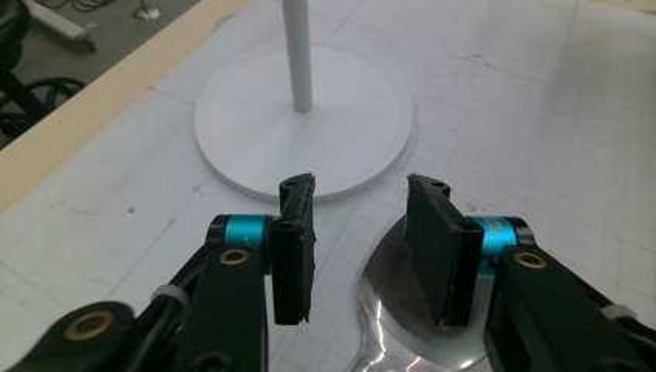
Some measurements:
Looking at point (8,245) and point (59,99), the camera sits closer to point (8,245).
Point (474,84) is at a depth of 35.9 centimeters.
Point (474,84) lies at a distance from point (20,99) of about 118.7 centimeters.
Point (305,115) sits 32.1 centimeters from the camera.
